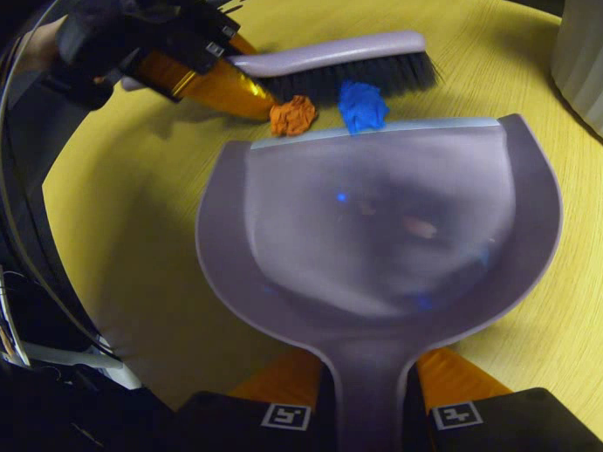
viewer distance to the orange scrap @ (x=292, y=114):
18.7cm
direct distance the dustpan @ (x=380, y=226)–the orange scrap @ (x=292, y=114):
11.0cm
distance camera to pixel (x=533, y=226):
10.3cm
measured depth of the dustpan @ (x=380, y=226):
15.1cm
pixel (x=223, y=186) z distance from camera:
18.3cm
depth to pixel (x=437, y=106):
17.0cm
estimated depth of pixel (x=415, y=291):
13.4cm
